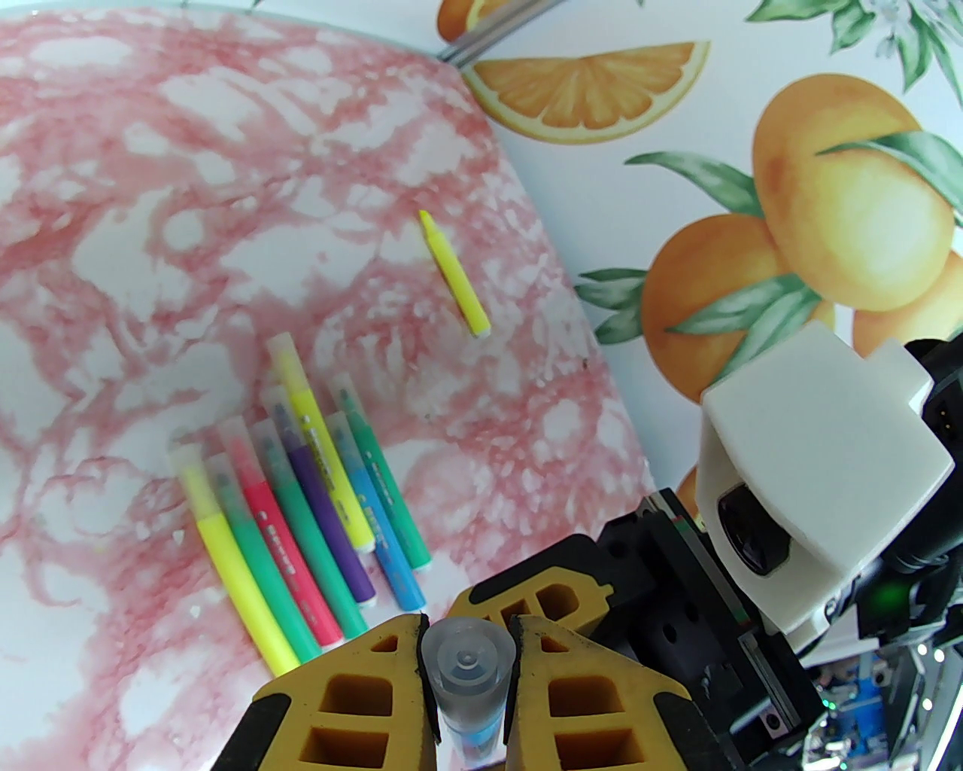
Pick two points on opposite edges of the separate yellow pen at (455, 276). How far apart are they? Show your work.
Actual size ≈ 12.3 cm
Edges: (422, 210), (485, 336)
Apparent size = √((485 − 422)² + (336 − 210)²) = 141 px
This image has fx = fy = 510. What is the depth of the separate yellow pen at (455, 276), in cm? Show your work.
Distance from the camera = focal length × actual size / apparent size = 510 × 12.3 / 141 = 44.5 cm
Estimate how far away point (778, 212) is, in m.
0.51
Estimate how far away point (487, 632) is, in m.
0.07
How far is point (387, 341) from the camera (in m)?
0.35
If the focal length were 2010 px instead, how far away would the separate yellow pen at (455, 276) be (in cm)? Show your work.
Distance from the camera = focal length × actual size / apparent size = 2010 × 12.3 / 141 = 175.3 cm
